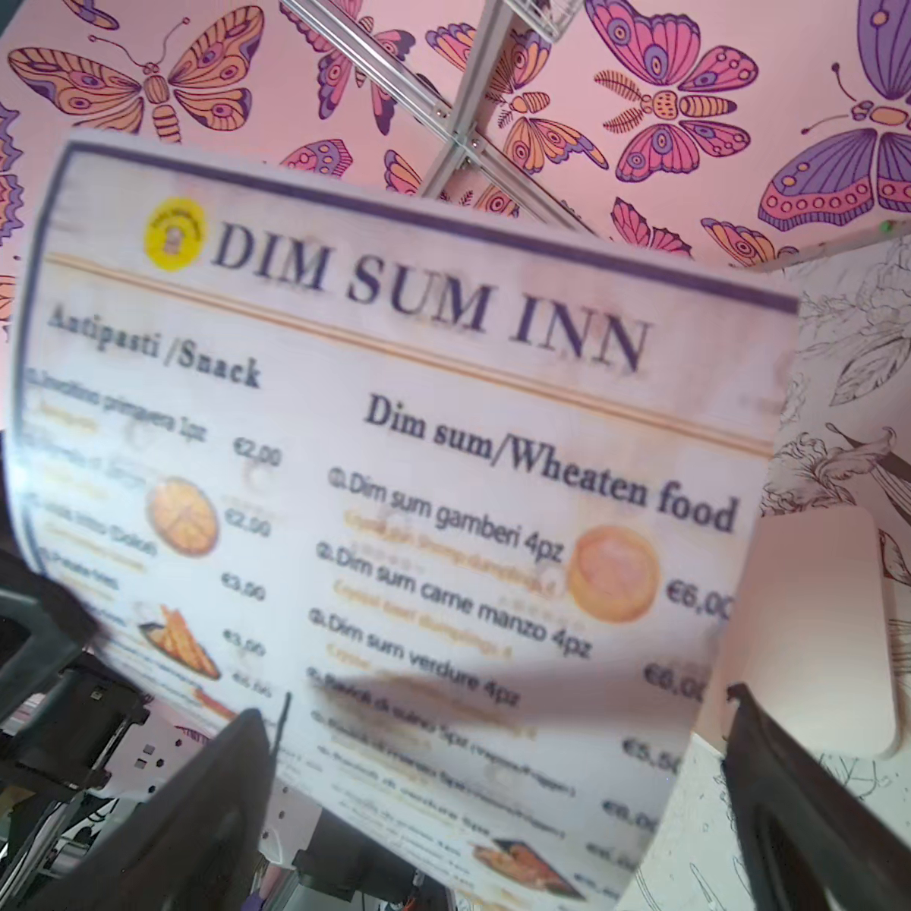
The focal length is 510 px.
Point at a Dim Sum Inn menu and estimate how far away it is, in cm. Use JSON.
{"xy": [388, 434], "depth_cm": 8.2}
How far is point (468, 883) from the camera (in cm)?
11.6
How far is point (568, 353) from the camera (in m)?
0.074
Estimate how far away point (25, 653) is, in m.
0.128
